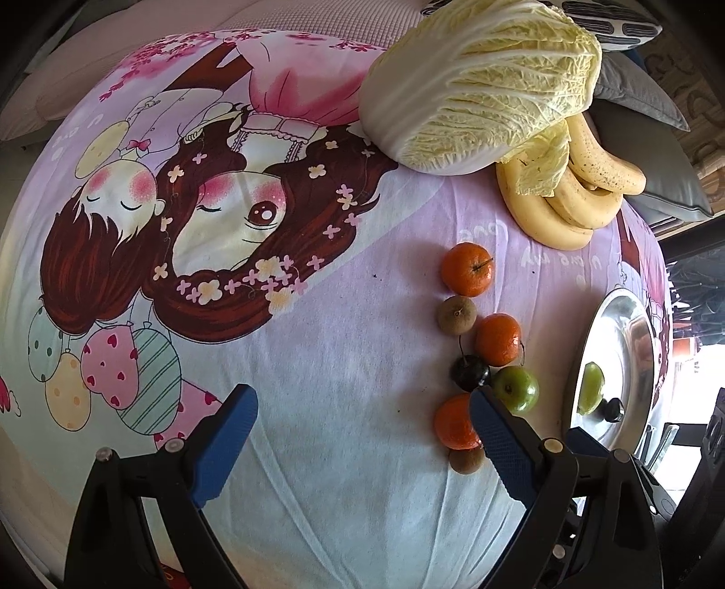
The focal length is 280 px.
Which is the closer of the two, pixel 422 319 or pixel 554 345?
pixel 422 319

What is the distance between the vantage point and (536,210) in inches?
7.49

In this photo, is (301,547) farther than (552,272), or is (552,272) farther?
(552,272)

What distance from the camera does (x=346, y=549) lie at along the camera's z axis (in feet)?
0.487

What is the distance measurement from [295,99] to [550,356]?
0.323 metres

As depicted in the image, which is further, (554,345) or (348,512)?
(554,345)

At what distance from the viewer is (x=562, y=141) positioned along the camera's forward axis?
109 mm

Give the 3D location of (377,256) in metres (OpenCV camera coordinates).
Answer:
(0.011, -0.037, 0.183)

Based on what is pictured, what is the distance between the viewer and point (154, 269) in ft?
0.505

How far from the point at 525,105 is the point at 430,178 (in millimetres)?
112

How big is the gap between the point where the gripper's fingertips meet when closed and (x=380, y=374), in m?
0.046

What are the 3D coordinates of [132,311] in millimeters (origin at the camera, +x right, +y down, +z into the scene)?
(-160, 0, 145)

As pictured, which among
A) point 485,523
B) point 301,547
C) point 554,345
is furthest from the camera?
point 554,345

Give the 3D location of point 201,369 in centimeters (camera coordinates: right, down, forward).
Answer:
(-10.0, 3.6, 15.1)

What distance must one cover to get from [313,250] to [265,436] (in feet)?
0.405

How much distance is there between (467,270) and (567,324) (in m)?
0.142

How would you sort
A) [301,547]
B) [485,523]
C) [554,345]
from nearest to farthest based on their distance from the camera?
[301,547]
[485,523]
[554,345]

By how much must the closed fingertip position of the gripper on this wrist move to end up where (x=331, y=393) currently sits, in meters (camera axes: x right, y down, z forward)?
(-0.018, 0.016, 0.035)

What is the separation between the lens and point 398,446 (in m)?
0.169

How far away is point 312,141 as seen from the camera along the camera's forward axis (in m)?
0.186

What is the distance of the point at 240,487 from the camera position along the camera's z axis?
0.144 m

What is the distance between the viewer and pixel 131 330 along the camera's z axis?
5.65 inches

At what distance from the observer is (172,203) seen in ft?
0.521

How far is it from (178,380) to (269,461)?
78 mm

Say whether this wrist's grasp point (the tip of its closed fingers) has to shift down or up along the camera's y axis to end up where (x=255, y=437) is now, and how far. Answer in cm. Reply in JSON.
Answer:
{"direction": "down", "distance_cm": 4.4}

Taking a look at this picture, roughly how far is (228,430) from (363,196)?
17.0cm

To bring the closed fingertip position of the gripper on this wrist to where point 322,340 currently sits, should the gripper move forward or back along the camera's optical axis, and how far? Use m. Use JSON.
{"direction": "forward", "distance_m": 0.038}
